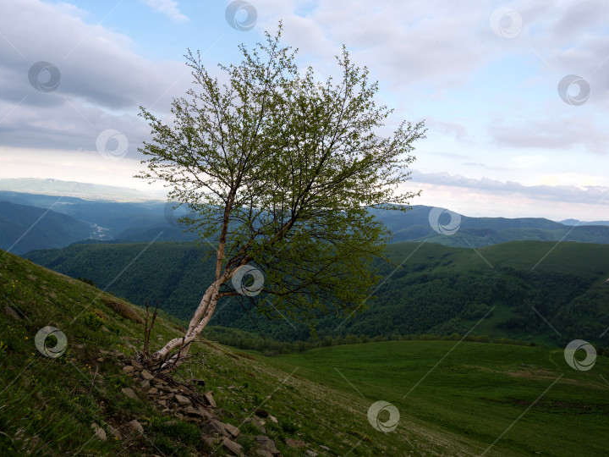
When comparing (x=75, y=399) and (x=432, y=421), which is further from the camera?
(x=432, y=421)

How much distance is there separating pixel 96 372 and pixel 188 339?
3645 millimetres

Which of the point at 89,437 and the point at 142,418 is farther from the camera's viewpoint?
the point at 142,418

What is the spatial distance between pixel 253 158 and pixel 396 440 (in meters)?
20.6

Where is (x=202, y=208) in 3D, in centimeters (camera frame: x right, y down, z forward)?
(-465, -92, 1384)

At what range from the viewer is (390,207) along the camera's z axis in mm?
14659

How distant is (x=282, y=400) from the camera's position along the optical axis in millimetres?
18983

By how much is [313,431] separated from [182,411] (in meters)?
7.67

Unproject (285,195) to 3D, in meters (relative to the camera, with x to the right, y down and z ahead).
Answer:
(-0.83, -1.43, 13.27)

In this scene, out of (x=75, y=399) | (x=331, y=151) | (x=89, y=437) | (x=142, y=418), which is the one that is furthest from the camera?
(x=331, y=151)

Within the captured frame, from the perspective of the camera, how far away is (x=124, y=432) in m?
7.17

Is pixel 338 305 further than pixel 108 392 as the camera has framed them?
Yes

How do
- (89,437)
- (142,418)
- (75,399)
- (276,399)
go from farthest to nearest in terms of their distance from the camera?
(276,399), (142,418), (75,399), (89,437)

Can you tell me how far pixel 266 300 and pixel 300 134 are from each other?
708cm

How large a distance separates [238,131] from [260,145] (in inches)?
42.3

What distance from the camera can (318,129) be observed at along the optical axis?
12515mm

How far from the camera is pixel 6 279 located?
460 inches

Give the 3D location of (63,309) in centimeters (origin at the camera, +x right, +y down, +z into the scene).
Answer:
(-1078, 360, 1345)

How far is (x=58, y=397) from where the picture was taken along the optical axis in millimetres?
6425

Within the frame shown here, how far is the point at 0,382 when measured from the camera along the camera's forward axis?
4899 millimetres

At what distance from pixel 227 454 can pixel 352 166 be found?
35.4 feet

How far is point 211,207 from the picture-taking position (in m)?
14.2

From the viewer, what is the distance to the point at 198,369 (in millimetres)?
16386
